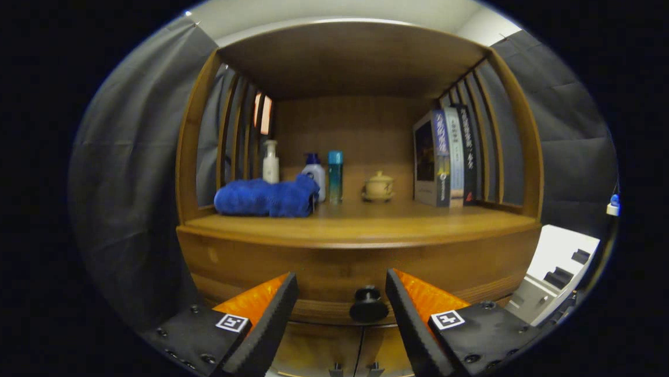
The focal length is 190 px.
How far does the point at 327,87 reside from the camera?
499mm

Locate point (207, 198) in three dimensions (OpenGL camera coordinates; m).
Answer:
(-0.724, -0.057, -0.916)

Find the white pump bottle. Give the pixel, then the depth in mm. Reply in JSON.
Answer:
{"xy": [271, 163], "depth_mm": 495}

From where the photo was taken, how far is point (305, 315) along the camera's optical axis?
7.42 inches

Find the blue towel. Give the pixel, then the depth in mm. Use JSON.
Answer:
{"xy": [267, 198], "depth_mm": 282}

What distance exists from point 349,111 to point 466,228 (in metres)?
0.51

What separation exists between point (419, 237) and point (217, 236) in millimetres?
240

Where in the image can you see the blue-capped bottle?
(314, 176)

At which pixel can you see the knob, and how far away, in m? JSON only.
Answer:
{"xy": [369, 305], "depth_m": 0.140}

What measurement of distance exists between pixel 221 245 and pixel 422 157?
0.48m

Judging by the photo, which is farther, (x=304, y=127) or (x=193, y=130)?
(x=304, y=127)

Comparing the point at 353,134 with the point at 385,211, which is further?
the point at 353,134

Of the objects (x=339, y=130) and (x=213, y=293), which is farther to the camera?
(x=339, y=130)

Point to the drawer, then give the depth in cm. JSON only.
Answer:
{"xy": [349, 275], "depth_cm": 18.6}

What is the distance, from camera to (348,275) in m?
0.19

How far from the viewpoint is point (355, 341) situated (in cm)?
18.2

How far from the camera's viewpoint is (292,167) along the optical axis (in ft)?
1.92

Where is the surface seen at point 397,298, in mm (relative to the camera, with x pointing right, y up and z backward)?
(42, -85, -104)

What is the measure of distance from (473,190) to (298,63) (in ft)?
1.73

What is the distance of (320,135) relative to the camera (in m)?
0.57

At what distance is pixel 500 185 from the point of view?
0.27m

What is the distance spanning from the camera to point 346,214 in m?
0.33
